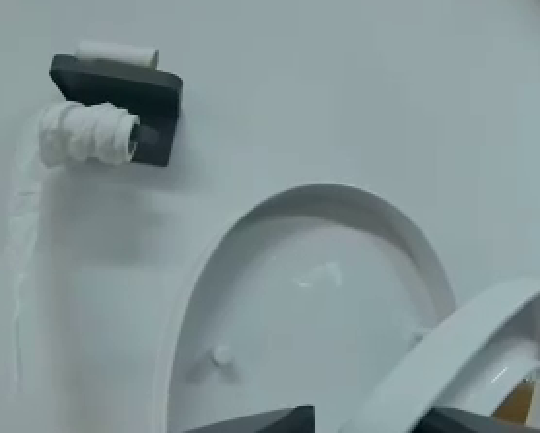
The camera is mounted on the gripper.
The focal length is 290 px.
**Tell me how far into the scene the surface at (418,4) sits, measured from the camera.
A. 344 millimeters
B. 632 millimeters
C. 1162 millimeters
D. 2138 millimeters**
B

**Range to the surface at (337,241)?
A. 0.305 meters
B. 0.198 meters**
A

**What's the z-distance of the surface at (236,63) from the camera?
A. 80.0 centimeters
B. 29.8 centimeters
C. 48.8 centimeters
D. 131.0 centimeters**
C

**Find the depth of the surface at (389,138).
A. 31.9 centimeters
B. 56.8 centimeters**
B

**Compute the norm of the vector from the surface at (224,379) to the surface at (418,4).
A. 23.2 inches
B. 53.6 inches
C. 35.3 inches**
C

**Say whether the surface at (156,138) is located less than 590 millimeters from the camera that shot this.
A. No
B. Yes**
B

